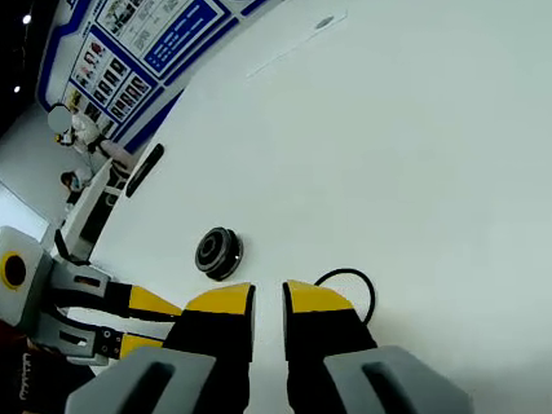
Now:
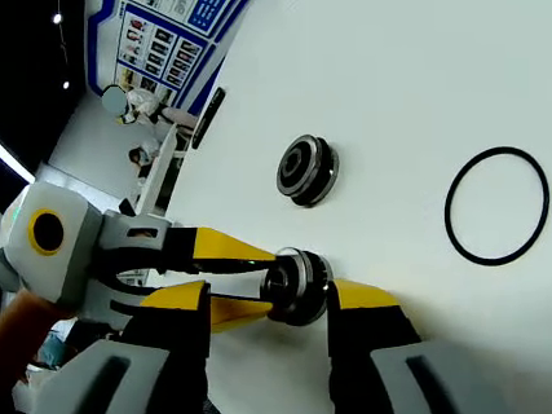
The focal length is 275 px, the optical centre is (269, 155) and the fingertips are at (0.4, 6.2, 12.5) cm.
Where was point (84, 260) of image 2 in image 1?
[37, 294]
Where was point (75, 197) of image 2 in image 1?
[34, 242]
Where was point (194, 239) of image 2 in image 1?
[130, 294]
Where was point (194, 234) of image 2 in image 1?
[130, 290]
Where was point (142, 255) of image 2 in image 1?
[87, 298]
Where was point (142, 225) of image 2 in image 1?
[87, 275]
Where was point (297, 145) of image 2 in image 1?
[213, 234]
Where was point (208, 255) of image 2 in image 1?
[140, 307]
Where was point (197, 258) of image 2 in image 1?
[131, 307]
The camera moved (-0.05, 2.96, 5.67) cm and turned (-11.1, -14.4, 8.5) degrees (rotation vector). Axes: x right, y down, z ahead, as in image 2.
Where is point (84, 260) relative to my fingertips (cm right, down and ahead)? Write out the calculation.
In image 1: (37, 294)
Lens distortion: too large to triangulate
Estimated depth ≈ 13.6 cm
Right of the camera ≈ -11.7 cm
Down from the camera ≈ 6.7 cm
Offset = (right, down, depth) - fingertips = (-11.7, 6.7, 13.6) - (0.4, 6.2, 12.5) = (-12.1, 0.5, 1.1) cm
Between the fingers? no
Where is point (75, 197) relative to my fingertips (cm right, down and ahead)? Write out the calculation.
In image 1: (34, 242)
Lens distortion: too large to triangulate
Estimated depth ≈ 13.9 cm
Right of the camera ≈ -12.1 cm
Down from the camera ≈ 2.6 cm
Offset = (right, down, depth) - fingertips = (-12.1, 2.6, 13.9) - (0.4, 6.2, 12.5) = (-12.5, -3.6, 1.4) cm
Between the fingers? no
